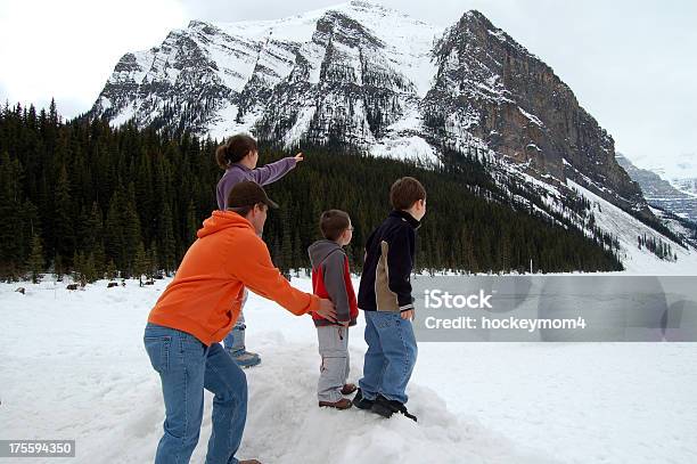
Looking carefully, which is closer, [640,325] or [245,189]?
[245,189]

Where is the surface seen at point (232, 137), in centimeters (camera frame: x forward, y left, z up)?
(465, 117, 95)

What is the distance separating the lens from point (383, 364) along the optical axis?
4.18 metres

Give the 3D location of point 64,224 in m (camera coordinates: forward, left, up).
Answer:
(35.84, 22.10, 0.62)

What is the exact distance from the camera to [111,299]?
52.9 feet

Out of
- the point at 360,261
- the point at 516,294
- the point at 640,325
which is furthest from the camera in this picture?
the point at 360,261

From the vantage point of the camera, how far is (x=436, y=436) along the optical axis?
3881mm

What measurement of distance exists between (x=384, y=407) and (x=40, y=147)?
162 ft

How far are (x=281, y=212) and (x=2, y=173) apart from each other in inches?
1018

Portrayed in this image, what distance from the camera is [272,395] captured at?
4586mm

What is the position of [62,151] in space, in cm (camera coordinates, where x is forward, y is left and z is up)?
(4256, 2646, 747)

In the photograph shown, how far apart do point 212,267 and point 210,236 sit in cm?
24

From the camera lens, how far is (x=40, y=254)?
27.9 m

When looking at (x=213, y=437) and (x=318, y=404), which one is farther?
(x=318, y=404)

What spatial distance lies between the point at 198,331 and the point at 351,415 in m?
1.71

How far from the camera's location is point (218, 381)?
11.4 feet

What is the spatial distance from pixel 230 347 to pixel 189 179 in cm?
4627

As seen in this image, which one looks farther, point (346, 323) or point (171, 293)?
point (346, 323)

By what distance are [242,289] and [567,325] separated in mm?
18076

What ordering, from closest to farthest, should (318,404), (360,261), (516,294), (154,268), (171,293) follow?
(171,293) → (318,404) → (516,294) → (154,268) → (360,261)

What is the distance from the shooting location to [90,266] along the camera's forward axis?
87.0 ft

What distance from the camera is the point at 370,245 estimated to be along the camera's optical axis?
13.8 feet

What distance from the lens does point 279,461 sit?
3.97m
